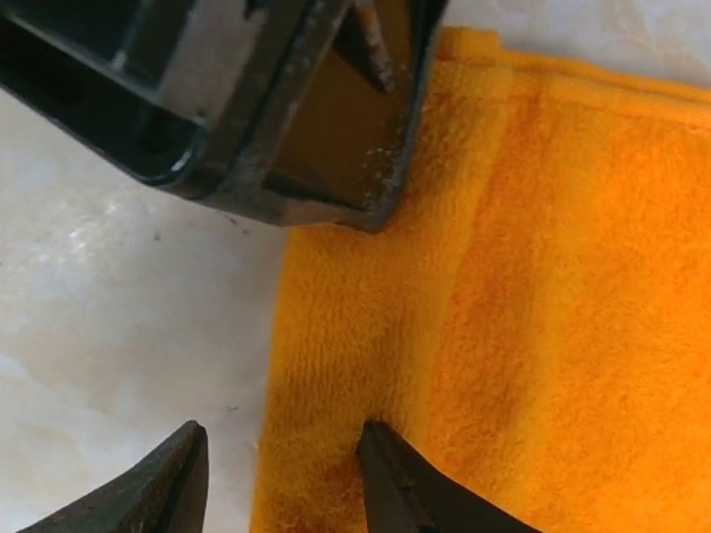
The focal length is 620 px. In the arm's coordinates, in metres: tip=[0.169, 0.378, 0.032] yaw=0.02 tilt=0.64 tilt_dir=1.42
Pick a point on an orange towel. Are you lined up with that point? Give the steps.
Orange towel: pixel (614, 321)
Going straight down, the gripper lands at: (286, 427)
Error right in the picture ≈ 0.083 m
Error up in the picture ≈ 0.025 m
Picture right, in the arm's axes = (cos(yaw), sin(yaw)) = (cos(0.02), sin(0.02)) = (1.000, 0.020)
Picture up, in the arm's axes = (-sin(yaw), cos(yaw)) = (-0.020, 1.000)
Move = error right × picture right + error up × picture up = 0.083 × (1.000, 0.020) + 0.025 × (-0.020, 1.000) = (0.083, 0.027) m
Target = tip + move = (0.169, 0.378) + (0.083, 0.027) = (0.252, 0.405) m
Distance to move = √(0.083² + 0.027²) = 0.087 m
Lined up (within 0.02 m)? 0.087 ≥ 0.02, so no
